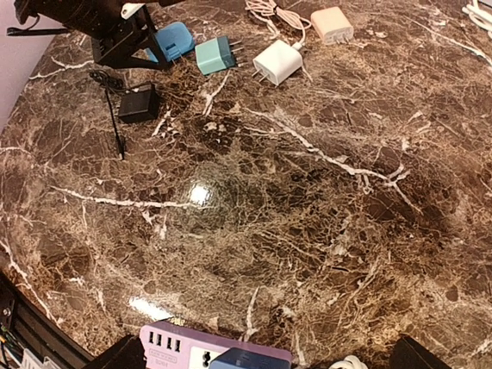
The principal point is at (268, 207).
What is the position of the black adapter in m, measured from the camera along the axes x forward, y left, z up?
[0.334, 0.160, 0.131]
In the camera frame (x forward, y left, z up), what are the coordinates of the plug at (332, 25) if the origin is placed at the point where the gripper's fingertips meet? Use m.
[0.220, -0.079, 0.278]
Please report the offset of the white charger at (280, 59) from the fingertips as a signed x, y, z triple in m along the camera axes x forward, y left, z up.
[0.219, -0.014, 0.223]
